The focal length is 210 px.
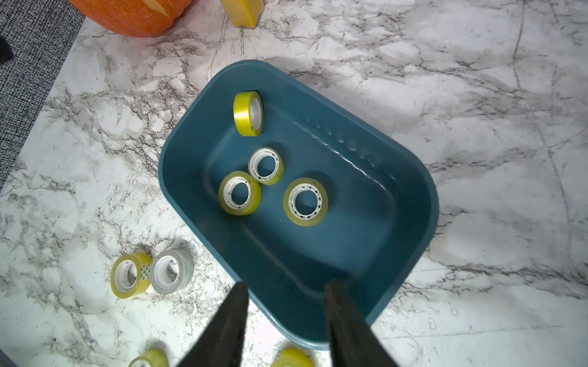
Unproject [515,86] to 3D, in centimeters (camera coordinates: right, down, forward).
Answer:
(24.0, -9.1, 21.6)

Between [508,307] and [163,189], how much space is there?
0.334m

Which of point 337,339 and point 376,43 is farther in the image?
point 376,43

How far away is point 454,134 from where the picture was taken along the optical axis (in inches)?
8.65

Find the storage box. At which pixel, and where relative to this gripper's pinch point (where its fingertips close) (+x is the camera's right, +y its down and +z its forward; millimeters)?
(350, 229), offset (66, -1, 124)

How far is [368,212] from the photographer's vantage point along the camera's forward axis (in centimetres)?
21.8

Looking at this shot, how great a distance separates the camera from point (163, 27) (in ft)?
1.079

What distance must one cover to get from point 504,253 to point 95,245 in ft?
1.617

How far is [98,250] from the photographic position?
0.298 meters

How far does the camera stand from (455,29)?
9.62 inches

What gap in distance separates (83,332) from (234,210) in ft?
0.871

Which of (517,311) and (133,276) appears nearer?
(517,311)

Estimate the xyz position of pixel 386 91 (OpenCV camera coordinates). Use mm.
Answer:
(119, -98, 247)

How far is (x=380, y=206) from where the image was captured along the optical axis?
8.52 inches

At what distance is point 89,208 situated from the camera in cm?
31.8

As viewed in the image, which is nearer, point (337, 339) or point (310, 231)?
point (337, 339)

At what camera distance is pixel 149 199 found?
296mm

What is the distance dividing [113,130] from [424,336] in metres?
0.490
